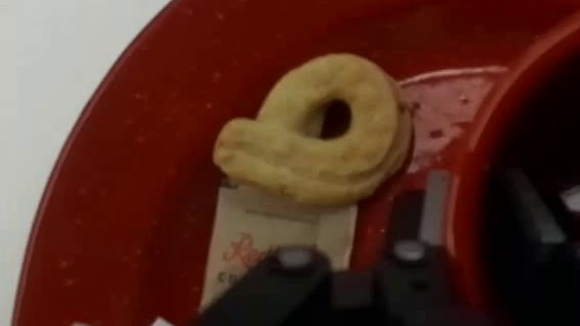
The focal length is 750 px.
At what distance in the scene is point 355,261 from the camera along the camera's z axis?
0.211 metres

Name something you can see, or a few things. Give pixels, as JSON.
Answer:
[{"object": "ring-shaped biscuit", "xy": [328, 130]}]

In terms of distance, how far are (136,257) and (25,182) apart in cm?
5.8

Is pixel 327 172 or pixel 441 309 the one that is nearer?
pixel 441 309

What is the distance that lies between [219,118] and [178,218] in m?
0.031

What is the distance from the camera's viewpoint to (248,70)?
21.6cm

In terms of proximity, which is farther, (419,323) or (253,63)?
(253,63)

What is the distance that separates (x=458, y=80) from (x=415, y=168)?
0.093 ft

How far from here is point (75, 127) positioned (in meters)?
0.219

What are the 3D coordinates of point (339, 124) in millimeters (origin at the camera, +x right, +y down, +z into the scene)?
(15, -11, 214)

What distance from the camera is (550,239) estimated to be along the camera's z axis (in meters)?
0.129

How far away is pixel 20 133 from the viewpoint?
25.3 centimetres

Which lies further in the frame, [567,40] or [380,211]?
[380,211]

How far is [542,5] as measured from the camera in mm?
202

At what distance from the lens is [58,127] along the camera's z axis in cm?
25.0

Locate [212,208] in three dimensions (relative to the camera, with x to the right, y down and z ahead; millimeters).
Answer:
(-23, 13, 222)

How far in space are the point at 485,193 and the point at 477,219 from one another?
0.011 m

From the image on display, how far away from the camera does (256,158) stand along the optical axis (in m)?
0.207
